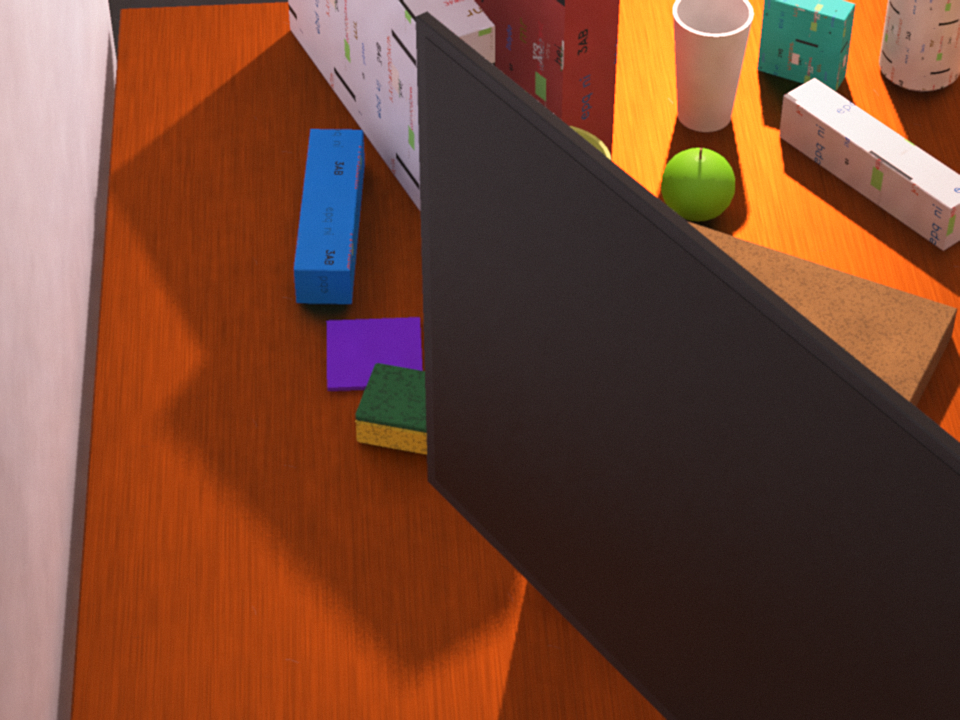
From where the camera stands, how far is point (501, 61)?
75.59 inches

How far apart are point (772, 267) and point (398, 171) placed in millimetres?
328

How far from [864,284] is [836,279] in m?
0.022

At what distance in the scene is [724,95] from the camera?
1.968 m

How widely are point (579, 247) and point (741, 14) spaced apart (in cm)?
77.7

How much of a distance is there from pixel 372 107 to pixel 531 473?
2.069 feet

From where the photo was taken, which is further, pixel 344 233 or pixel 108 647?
pixel 344 233

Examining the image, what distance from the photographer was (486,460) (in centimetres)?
144.4

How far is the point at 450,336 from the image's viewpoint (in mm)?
1407

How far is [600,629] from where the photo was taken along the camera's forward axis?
1418 millimetres

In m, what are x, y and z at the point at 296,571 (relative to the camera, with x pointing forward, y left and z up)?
(1.657, 0.130, -0.150)

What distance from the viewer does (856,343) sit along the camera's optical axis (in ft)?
5.819

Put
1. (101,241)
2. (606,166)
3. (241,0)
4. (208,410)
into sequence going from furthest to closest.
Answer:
(241,0)
(101,241)
(208,410)
(606,166)

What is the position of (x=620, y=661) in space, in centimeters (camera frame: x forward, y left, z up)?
(141.5, -8.5, -18.3)

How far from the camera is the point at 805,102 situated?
1952 millimetres

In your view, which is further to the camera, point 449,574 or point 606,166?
point 449,574

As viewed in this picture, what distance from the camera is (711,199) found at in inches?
74.05

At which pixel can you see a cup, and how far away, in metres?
[709,59], 1.932 metres
